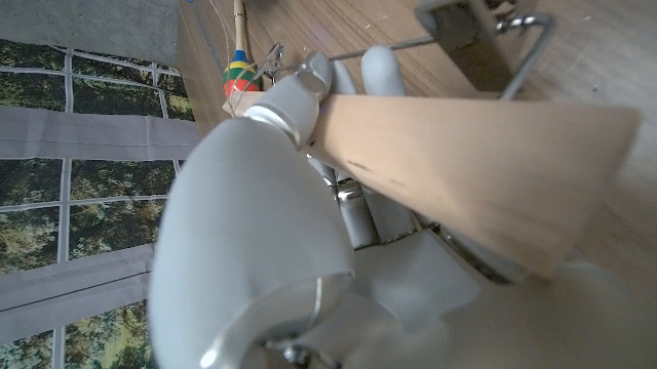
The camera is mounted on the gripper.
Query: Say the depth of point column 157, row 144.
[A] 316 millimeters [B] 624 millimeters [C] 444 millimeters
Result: B
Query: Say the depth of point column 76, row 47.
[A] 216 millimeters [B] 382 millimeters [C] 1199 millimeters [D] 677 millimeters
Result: D
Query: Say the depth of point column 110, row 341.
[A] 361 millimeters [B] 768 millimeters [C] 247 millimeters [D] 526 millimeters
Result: A
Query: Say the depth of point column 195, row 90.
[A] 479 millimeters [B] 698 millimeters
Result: B
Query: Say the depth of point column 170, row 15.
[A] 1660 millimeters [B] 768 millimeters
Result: B
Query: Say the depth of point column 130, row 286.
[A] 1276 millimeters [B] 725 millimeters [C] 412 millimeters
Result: C
